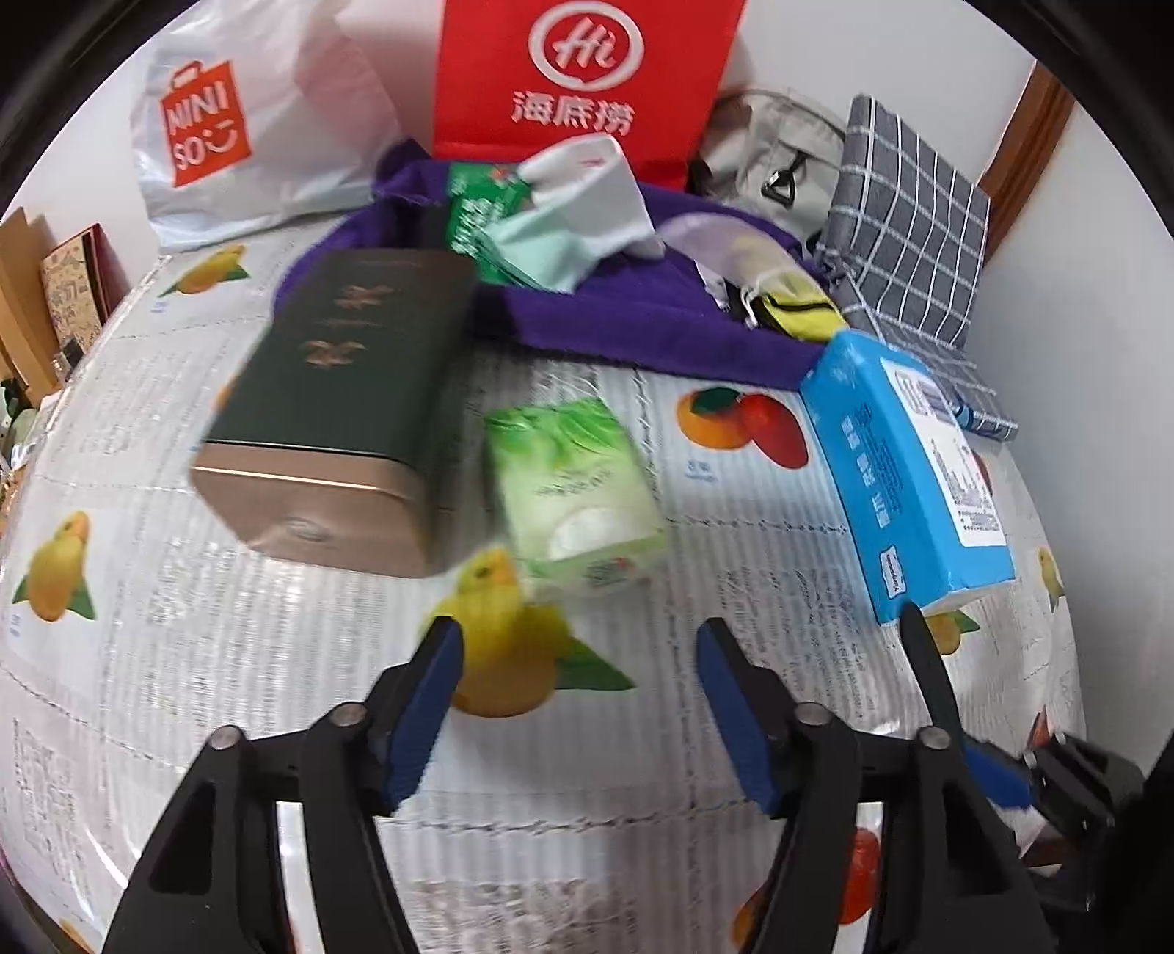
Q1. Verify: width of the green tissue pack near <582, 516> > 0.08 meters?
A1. No.

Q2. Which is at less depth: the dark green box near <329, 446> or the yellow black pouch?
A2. The dark green box.

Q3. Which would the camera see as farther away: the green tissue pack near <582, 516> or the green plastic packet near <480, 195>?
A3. The green plastic packet.

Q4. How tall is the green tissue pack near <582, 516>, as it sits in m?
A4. About 0.025 meters.

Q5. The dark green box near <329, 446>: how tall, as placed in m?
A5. About 0.062 meters.

